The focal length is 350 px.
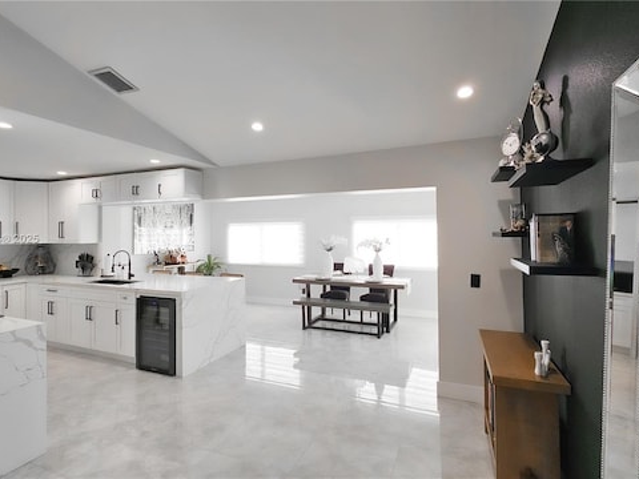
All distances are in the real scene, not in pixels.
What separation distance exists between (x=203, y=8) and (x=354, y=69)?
105 cm

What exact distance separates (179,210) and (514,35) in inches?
242

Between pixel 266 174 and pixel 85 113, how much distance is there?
1945 millimetres

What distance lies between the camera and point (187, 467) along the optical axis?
218cm

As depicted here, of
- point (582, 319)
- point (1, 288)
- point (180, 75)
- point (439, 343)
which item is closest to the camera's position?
point (582, 319)

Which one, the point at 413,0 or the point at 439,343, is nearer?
the point at 413,0

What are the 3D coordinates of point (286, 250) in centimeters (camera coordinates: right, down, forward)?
(-76, 25, 775)

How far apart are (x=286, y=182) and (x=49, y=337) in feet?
11.8

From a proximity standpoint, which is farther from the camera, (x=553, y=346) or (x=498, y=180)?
(x=498, y=180)

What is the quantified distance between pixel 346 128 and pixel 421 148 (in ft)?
2.48

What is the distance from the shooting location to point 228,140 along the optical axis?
3.65 meters

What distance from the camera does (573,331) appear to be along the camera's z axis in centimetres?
174

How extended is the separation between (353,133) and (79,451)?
10.9 feet

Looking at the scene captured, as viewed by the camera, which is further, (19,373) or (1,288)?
(1,288)

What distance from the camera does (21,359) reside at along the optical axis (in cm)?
214

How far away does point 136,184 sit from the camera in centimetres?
444

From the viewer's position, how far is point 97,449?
91.5 inches

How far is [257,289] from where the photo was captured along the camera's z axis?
25.7 ft

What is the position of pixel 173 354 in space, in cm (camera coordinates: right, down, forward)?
(-156, 122, 358)

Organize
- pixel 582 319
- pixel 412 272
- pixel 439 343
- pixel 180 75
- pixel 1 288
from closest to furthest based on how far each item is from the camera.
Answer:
pixel 582 319 → pixel 180 75 → pixel 439 343 → pixel 1 288 → pixel 412 272

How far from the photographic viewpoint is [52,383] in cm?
330

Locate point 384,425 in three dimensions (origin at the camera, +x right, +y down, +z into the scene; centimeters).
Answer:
(50, 146, 280)

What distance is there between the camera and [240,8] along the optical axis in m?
2.02
